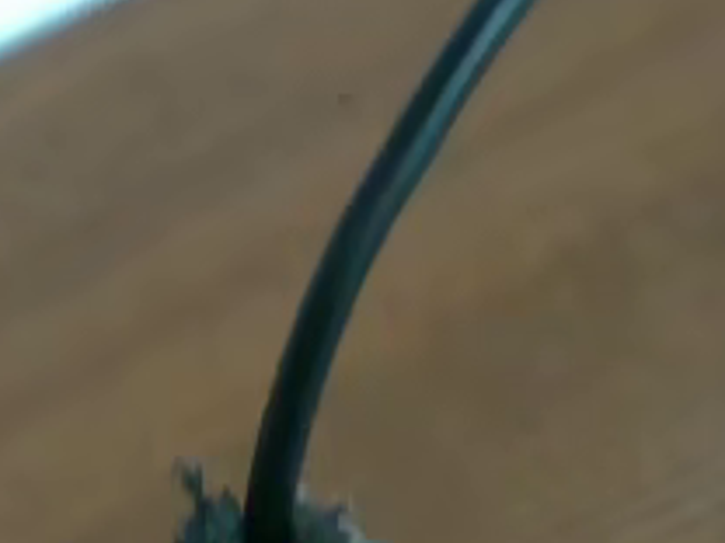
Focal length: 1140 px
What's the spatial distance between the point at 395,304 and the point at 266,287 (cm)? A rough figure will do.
3 cm.
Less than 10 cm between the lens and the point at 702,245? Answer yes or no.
No.
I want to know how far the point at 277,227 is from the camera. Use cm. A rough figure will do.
31 cm.
